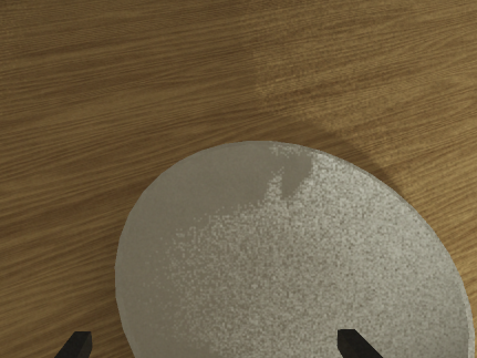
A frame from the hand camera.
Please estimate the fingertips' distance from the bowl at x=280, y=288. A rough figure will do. 4 inches
